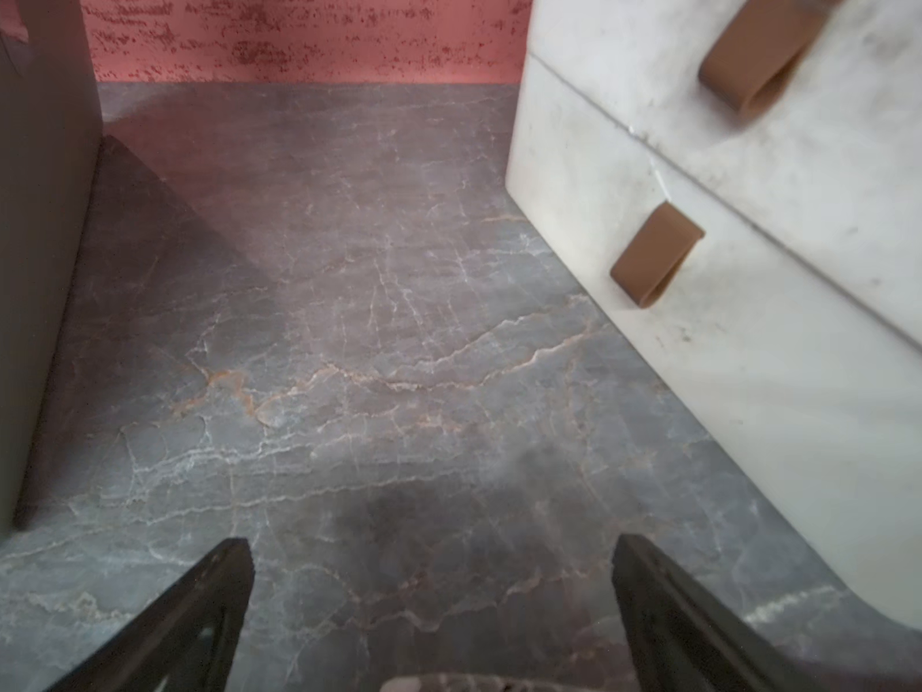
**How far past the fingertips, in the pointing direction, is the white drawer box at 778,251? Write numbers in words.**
five centimetres

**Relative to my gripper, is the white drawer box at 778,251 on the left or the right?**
right

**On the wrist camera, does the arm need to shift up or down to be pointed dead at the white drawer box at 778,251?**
up

